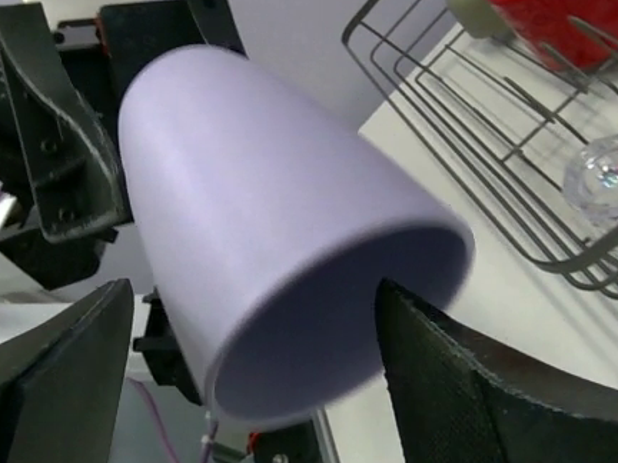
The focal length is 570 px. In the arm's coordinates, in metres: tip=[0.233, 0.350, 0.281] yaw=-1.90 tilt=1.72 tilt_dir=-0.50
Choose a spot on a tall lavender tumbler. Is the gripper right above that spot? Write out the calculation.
Tall lavender tumbler: pixel (275, 219)
Spot straight below the gripper: (250, 280)
Error right in the image ≈ 0.025 m
Error up in the image ≈ -0.008 m, ignoring height (the point only appears above the landing spot because of the viewpoint)
Image right, in the arm's axes = (cos(yaw), sin(yaw)) = (cos(-1.90), sin(-1.90)) = (-0.323, -0.946)
Image up, in the arm's axes = (-sin(yaw), cos(yaw)) = (0.946, -0.323)
Move = error right × image right + error up × image up = 0.025 × (-0.323, -0.946) + (-0.008) × (0.946, -0.323) = (-0.016, -0.021) m
New position = tip + move = (0.233, 0.350) + (-0.016, -0.021) = (0.217, 0.329) m
Distance to move = √((-0.016)² + (-0.021)²) = 0.026 m
Lined up (within 0.02 m)? 0.026 ≥ 0.02, so no
